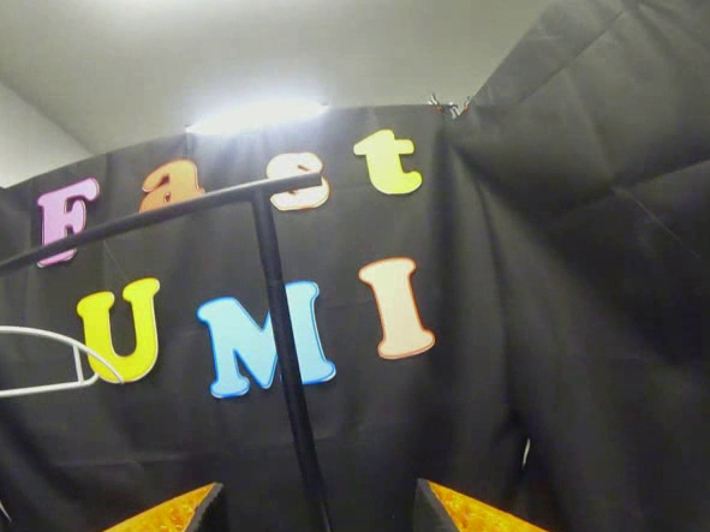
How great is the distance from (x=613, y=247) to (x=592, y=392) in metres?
0.341

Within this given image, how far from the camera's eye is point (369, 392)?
0.977 meters

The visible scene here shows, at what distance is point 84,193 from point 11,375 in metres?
0.719

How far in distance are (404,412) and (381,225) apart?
2.006 feet

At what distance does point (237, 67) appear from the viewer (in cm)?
221.9

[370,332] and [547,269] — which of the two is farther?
[370,332]

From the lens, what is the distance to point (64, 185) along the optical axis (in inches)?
41.62

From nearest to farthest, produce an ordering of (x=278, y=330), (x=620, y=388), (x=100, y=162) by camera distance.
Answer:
(x=278, y=330), (x=620, y=388), (x=100, y=162)

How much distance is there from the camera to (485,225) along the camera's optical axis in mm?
1097

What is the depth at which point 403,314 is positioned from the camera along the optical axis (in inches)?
41.17

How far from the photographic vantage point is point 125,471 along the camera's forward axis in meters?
0.752

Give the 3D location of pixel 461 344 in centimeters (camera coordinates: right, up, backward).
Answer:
(30.9, -24.4, -104.6)

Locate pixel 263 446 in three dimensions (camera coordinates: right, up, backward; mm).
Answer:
(-236, -532, -882)

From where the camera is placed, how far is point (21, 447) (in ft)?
2.209

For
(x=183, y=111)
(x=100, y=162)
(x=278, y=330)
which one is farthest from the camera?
(x=183, y=111)

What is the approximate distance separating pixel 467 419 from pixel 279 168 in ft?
3.393

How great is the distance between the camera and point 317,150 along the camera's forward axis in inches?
47.46

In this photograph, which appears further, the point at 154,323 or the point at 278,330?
the point at 154,323

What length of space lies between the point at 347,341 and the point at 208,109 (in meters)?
2.509

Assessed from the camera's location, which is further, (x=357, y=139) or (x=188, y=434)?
(x=357, y=139)

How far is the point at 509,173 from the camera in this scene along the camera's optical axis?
94.7 centimetres

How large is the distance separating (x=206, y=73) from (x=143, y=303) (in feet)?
6.847

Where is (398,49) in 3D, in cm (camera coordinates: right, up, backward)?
(33.7, 174.8, -229.5)
